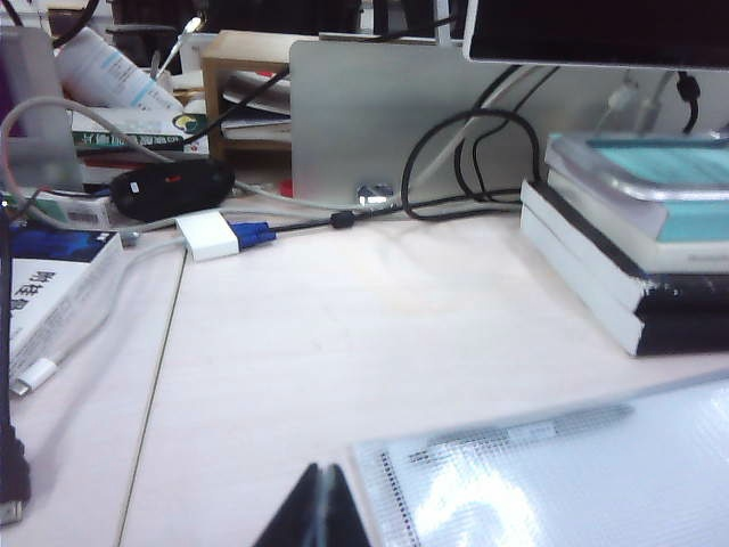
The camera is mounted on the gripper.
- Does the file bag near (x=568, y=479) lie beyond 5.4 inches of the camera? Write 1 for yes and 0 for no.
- 1
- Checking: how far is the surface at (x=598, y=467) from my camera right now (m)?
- 0.278 metres
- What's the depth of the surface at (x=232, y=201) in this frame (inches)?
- 20.7 inches
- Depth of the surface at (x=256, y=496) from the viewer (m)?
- 0.251 metres
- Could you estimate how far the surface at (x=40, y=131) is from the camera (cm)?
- 45.6 centimetres
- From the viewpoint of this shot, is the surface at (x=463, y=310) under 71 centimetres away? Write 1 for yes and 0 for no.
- 1
